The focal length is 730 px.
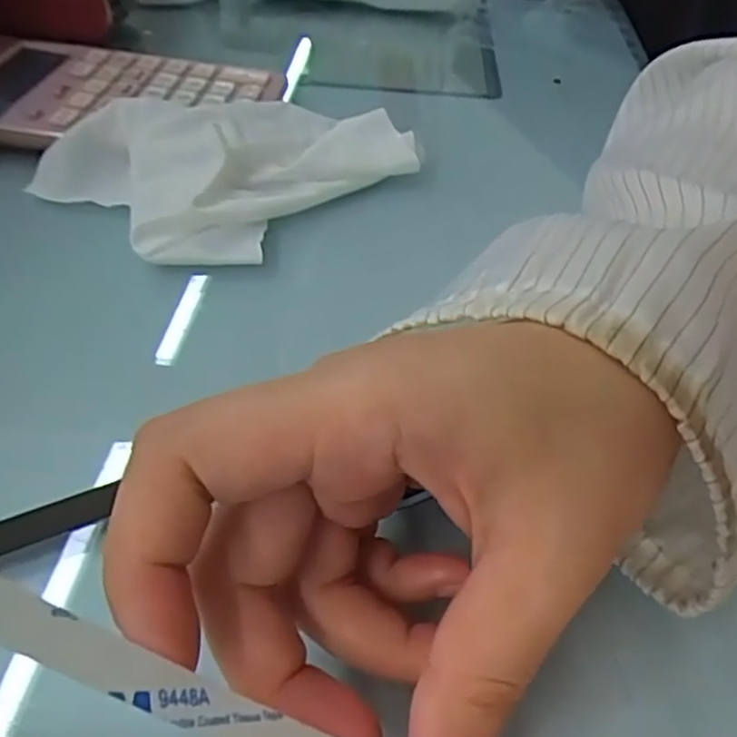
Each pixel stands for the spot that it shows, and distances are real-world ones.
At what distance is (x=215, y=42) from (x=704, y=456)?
528 millimetres

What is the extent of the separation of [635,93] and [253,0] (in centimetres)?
33.1

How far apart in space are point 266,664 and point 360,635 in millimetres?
25

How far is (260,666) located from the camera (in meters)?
0.144

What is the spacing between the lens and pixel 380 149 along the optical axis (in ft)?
1.104

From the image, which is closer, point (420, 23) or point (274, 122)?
point (274, 122)

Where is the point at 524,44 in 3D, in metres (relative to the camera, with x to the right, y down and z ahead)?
(0.107, -0.224, 0.501)

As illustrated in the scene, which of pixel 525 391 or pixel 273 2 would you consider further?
pixel 273 2

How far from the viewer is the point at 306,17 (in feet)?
1.764

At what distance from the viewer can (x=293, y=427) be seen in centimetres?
13.3

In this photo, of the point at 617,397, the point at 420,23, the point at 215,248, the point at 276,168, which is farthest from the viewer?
the point at 420,23

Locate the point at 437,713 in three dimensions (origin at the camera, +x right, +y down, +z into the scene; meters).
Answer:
(0.013, 0.065, 0.138)

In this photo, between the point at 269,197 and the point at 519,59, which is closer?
the point at 269,197

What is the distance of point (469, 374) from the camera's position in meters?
0.139

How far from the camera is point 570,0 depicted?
22.07 inches

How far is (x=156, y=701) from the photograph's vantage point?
0.122 metres

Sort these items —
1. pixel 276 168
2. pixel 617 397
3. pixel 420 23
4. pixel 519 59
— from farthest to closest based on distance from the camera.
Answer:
pixel 420 23 > pixel 519 59 > pixel 276 168 > pixel 617 397

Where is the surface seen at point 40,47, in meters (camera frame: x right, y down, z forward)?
(-0.187, -0.183, 0.416)

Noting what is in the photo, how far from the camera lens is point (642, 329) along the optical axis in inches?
5.97

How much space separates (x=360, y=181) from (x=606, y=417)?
21.9 centimetres

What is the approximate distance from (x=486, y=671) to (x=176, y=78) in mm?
353

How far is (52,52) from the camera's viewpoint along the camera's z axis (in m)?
0.416

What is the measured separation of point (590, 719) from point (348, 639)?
6.0 centimetres
